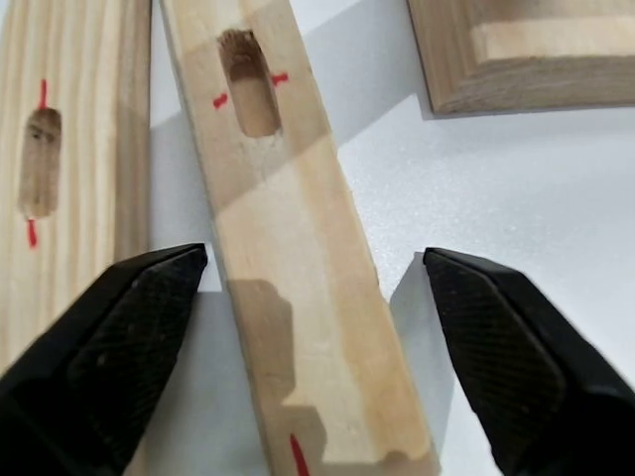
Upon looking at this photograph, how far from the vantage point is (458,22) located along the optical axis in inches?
3.68

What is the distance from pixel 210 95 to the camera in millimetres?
90

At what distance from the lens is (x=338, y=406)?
77mm

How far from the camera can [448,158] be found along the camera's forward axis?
11.1 cm

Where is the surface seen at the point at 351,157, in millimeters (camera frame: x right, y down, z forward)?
(13, -32, 110)

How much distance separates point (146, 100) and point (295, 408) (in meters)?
0.116

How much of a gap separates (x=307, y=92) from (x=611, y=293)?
0.412 ft

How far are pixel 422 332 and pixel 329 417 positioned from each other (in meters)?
0.043

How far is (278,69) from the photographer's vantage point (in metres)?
0.091

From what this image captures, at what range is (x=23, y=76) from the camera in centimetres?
9.5

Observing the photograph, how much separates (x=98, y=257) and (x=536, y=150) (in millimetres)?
153

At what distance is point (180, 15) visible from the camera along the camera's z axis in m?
0.093

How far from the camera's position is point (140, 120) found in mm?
107

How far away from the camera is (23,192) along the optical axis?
0.089 metres

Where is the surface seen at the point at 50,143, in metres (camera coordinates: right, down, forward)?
(-0.085, -0.033, 0.095)

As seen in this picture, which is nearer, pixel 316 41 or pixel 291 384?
pixel 291 384

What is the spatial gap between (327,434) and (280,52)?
0.359 ft

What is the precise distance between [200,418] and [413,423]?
6.3 cm

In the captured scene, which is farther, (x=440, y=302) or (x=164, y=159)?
(x=164, y=159)

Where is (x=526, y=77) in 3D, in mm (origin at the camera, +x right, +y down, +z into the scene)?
(68, -54, 97)

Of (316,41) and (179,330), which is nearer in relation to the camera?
(179,330)
